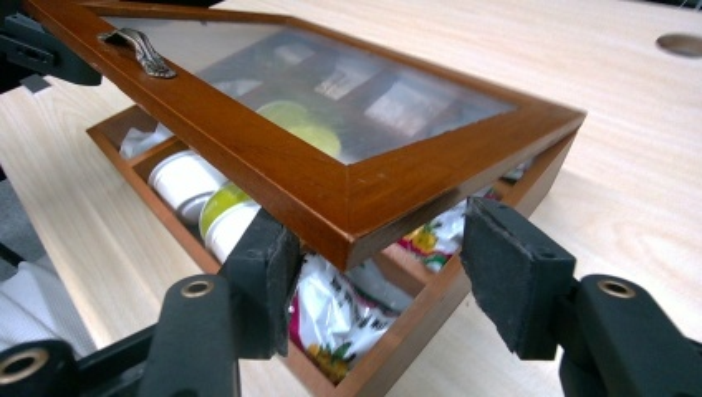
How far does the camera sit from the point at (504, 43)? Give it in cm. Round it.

The depth is 38 cm.

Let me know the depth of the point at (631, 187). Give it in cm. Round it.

That's 24 cm.

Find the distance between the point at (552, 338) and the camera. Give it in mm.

73 mm, roughly.

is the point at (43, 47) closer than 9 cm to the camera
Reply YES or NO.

NO

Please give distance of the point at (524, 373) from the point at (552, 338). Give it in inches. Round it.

About 5 in apart.

